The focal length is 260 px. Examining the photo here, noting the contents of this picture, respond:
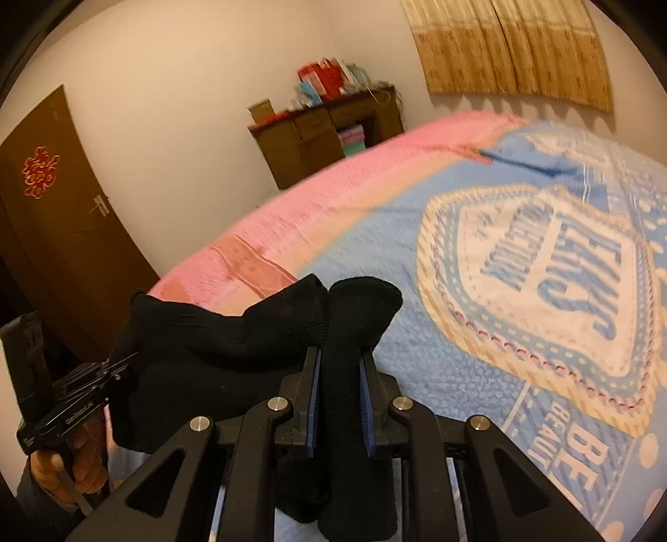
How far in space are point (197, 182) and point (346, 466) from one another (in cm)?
203.7

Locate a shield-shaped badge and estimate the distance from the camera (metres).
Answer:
(542, 283), 0.182 metres

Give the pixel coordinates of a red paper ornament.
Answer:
(39, 171)

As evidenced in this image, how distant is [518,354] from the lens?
0.498 ft

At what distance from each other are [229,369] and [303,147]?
1.629 meters

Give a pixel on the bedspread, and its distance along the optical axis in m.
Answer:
(458, 375), 0.162 m

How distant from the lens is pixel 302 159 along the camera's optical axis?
60.04 inches

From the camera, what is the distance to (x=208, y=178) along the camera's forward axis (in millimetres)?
1650

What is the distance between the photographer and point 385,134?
6.104 feet

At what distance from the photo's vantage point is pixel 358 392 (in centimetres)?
9.5

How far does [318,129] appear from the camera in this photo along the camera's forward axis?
4.831 feet

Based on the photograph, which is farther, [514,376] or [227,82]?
[227,82]

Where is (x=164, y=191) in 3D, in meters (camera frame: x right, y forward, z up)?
(-1.250, 1.471, 0.687)

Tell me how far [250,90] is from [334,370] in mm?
2263

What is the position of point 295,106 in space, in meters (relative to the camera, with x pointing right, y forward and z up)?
(-0.344, 1.785, 1.549)

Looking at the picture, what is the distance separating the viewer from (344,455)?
0.262 ft

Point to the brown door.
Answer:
(63, 249)

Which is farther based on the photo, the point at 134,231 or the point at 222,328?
the point at 134,231

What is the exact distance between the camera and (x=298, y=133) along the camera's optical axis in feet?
4.631

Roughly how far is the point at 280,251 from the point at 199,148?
1807 millimetres

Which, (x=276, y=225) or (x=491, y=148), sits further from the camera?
(x=491, y=148)
